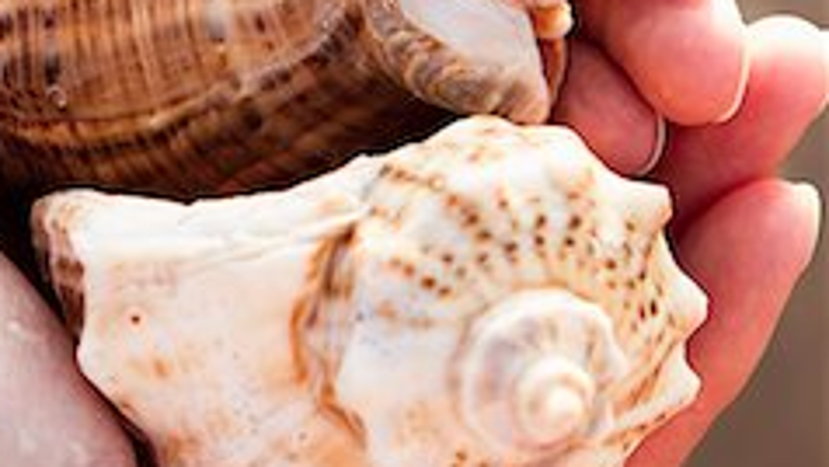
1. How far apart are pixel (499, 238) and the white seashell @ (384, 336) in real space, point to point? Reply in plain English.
About 18 mm.
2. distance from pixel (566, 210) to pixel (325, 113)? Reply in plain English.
That's roughly 56 mm.
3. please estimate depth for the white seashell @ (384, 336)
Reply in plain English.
It's about 415 mm away.
